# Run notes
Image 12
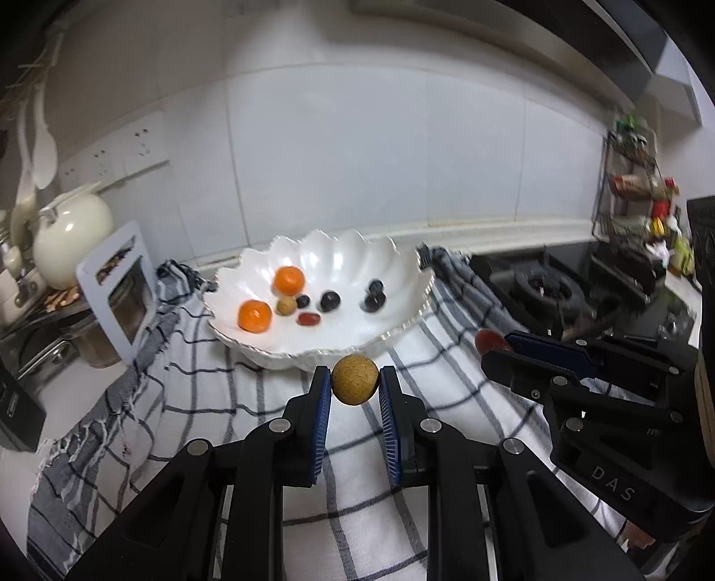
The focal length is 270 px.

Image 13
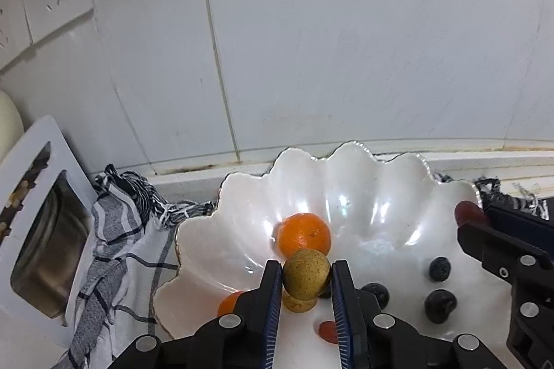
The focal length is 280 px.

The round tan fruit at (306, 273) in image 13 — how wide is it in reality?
Around 1.9 centimetres
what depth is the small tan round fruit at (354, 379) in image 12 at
Around 11.1 centimetres
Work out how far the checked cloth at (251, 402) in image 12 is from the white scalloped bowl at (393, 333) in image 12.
Around 16.2 centimetres
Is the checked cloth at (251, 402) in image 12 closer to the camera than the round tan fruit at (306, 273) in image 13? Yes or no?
No
